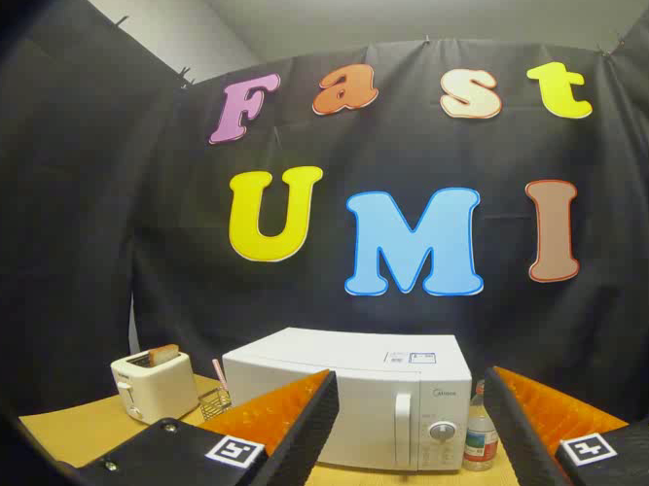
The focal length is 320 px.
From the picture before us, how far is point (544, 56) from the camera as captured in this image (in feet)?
2.292

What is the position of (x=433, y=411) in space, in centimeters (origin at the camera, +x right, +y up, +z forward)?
(13.6, -27.5, 37.1)

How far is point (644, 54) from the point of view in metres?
0.442

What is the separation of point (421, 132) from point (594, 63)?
731 mm

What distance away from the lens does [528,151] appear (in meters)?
0.681

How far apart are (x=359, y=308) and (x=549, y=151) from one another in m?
0.706

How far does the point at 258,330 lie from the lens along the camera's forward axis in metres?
0.888

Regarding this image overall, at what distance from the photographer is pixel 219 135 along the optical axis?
1.074 m

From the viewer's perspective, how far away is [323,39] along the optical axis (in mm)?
1947

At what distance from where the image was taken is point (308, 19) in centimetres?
175.1

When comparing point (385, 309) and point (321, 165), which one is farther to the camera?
point (321, 165)

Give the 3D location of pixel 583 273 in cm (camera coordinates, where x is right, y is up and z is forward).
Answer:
(62.1, -8.8, 58.6)

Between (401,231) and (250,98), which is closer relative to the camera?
(401,231)

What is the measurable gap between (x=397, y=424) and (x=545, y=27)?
2356mm

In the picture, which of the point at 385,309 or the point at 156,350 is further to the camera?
the point at 385,309

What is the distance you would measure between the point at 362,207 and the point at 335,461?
67.6 centimetres

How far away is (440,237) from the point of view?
738 mm
